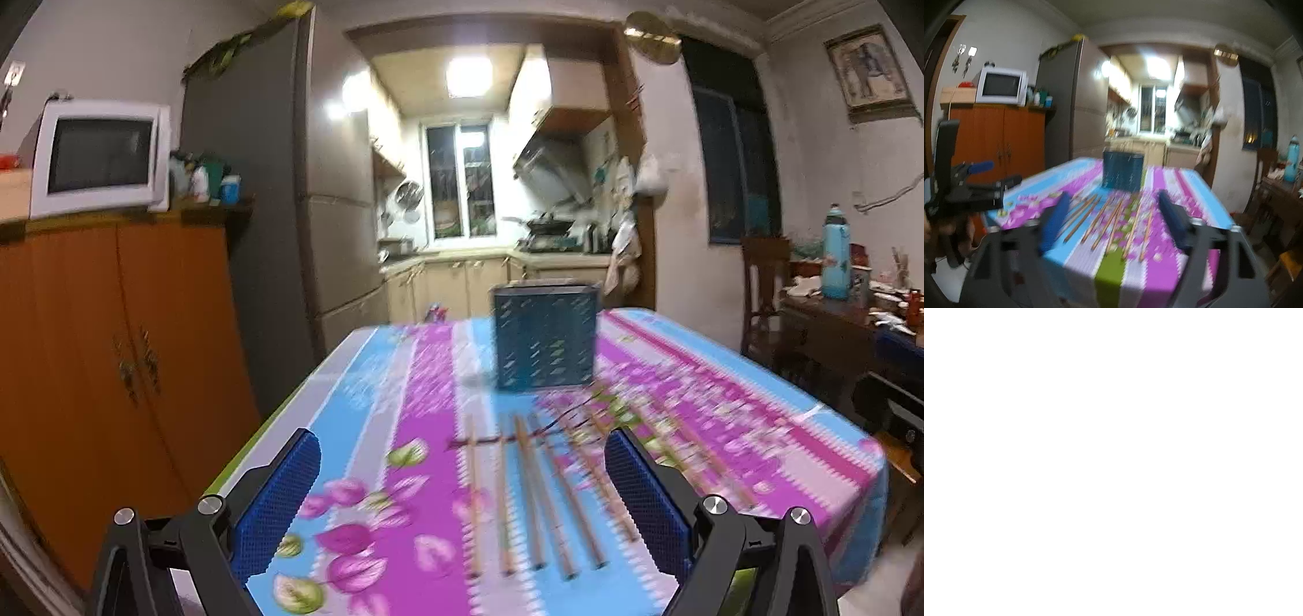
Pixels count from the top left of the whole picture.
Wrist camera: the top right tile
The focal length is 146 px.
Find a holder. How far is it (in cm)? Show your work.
Pixel: (1122, 171)
Endpoints: (1102, 169), (1142, 173)
Size in pixels = √((1142 - 1102)² + (173 - 169)²) = 40 px
True size ≈ 14.1 cm
Distance from the camera = focal length × true size / size in pixels = 146 × 14.1 / 40 = 51.5 cm
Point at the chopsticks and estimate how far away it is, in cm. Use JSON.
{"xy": [1110, 220], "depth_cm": 34.1}
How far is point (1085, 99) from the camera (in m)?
1.17
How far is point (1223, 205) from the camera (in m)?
1.36
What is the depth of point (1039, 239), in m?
0.06
